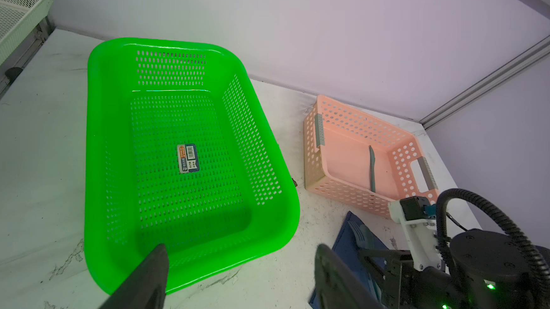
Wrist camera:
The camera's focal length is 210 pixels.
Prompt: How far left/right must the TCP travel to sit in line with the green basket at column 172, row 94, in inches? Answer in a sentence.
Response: The side offset from the fingertips to the green basket at column 172, row 94 works out to 5.8 in to the left.

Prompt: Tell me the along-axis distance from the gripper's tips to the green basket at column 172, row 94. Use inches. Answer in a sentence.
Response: Along the tool axis, the green basket at column 172, row 94 sits beyond the tool tip by 15.2 in.

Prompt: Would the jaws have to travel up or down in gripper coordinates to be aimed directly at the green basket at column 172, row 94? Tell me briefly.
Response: It's down in the gripper's frame.

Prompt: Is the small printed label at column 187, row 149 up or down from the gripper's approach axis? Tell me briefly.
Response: Move down.

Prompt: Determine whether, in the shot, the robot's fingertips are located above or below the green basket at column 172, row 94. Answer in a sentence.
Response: In the shot, the robot's fingertips are below the green basket at column 172, row 94.

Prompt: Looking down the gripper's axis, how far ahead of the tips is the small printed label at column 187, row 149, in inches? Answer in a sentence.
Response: Depth-wise, along the approach, the small printed label at column 187, row 149 lies in front of the fingers by 11.4 in.

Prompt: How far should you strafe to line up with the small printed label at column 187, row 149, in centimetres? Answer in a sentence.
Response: The left/right displacement of the small printed label at column 187, row 149 relative to the tool tip is 10.3 cm to the left.

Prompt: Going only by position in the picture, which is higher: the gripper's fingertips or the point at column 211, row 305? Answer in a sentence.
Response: In the picture, the gripper's fingertips appear higher than the point at column 211, row 305.

